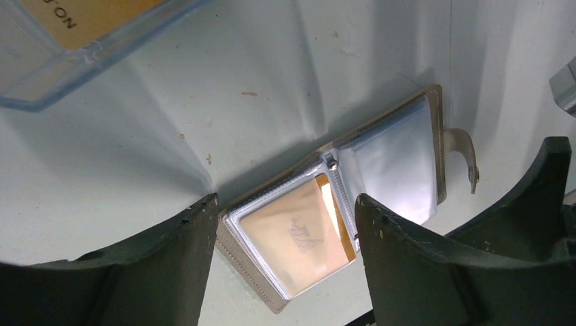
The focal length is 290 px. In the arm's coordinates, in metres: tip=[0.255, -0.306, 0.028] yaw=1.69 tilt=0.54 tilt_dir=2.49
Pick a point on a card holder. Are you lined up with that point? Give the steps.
Card holder: at (286, 240)
Going straight down, the gripper lands at: (280, 191)
Error right in the picture ≈ 0.004 m
Error up in the picture ≈ -0.036 m
Picture right, in the arm's axes = (cos(yaw), sin(yaw)) = (cos(1.69), sin(1.69)) = (-0.119, 0.993)
Picture up, in the arm's axes = (-sin(yaw), cos(yaw)) = (-0.993, -0.119)
Move = error right · picture right + error up · picture up = 0.004 · (-0.119, 0.993) + (-0.036) · (-0.993, -0.119) = (0.035, 0.008) m
Goal = tip + move = (0.255, -0.306) + (0.035, 0.008) = (0.290, -0.298) m
Distance to move = √(0.035² + 0.008²) = 0.036 m
Lined up (within 0.02 m)? 0.036 ≥ 0.02, so no
